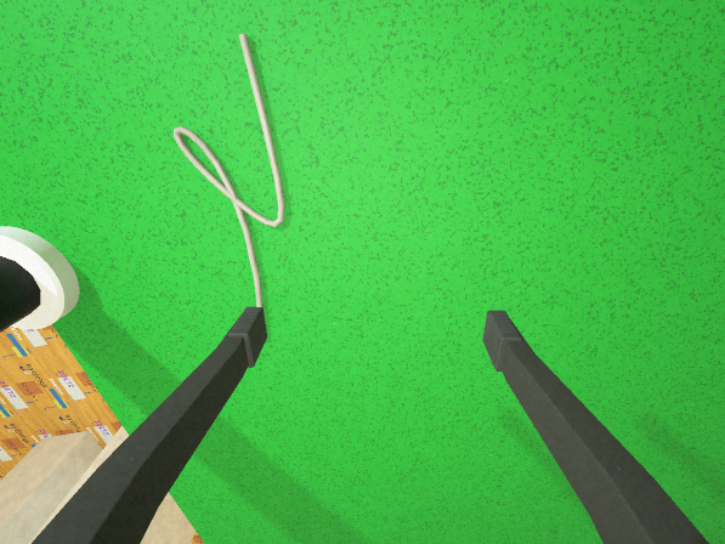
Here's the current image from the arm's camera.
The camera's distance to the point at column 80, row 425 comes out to 174.9 cm.
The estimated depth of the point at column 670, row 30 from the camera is 23.1 cm.
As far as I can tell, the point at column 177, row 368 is 36.4 cm from the camera.
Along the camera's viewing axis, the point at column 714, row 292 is 30.5 cm out.
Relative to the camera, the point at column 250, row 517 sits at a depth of 46.2 cm.
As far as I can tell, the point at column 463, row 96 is 25.3 cm from the camera.
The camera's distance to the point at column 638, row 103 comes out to 24.9 cm.
